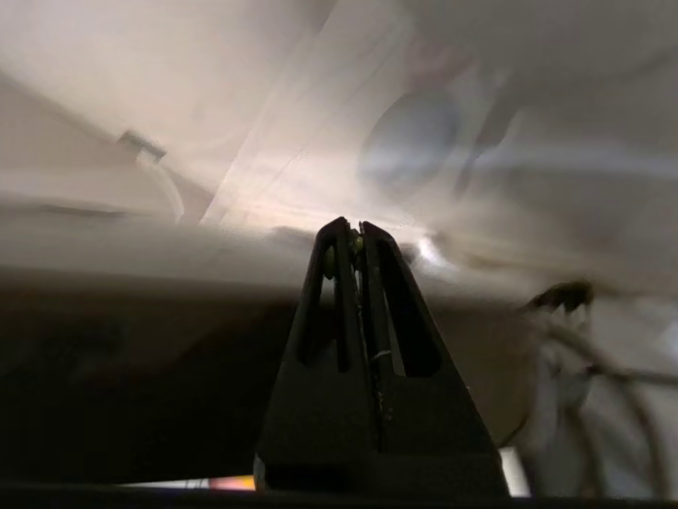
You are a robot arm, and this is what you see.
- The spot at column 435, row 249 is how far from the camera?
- Approximately 53.6 centimetres.
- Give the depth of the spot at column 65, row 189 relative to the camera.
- The camera is 104.8 centimetres from the spot at column 65, row 189.
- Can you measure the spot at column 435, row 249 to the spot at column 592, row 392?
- That's roughly 21.2 centimetres.
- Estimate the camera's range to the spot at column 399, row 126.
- That's 34.6 centimetres.
